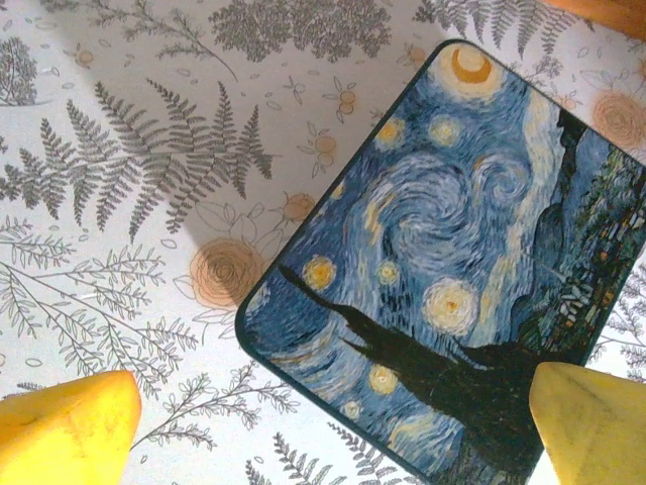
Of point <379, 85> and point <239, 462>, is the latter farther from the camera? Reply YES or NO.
NO.

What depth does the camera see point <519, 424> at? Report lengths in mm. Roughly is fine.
152mm.

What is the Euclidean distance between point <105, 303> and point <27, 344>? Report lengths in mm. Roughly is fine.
42mm.

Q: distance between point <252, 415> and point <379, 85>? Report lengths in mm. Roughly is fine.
217mm.

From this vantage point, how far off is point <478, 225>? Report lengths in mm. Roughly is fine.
167mm.

